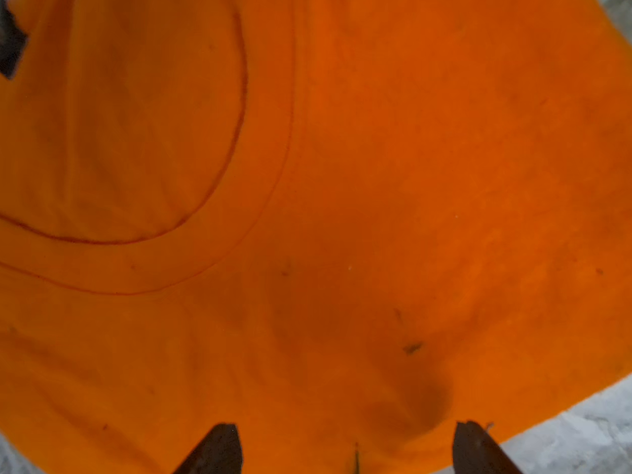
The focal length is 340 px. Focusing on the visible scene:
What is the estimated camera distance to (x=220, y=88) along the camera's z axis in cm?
10.2

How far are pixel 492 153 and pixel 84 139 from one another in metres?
0.12

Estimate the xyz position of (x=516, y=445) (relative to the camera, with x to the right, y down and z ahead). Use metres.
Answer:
(0.075, 0.073, 0.119)

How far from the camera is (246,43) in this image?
9.6 centimetres

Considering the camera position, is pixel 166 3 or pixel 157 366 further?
pixel 157 366

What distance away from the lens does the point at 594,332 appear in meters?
0.08

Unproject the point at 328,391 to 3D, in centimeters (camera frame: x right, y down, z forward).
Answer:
(0.4, 4.9, 11.4)

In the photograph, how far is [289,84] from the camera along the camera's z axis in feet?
0.32

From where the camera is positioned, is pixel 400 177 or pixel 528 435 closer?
pixel 400 177

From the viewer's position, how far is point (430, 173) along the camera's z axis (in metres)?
0.09

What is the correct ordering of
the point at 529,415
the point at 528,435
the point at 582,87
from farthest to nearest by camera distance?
1. the point at 528,435
2. the point at 529,415
3. the point at 582,87

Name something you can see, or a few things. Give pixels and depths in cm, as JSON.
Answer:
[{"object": "orange folded t-shirt", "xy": [370, 168], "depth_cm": 9.5}]

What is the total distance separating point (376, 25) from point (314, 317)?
0.263ft

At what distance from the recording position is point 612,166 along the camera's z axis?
7.3cm

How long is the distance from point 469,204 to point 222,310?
0.09 metres

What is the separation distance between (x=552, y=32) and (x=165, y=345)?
14.7cm

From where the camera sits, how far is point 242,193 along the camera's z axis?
10.8cm

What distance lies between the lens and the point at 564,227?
79mm
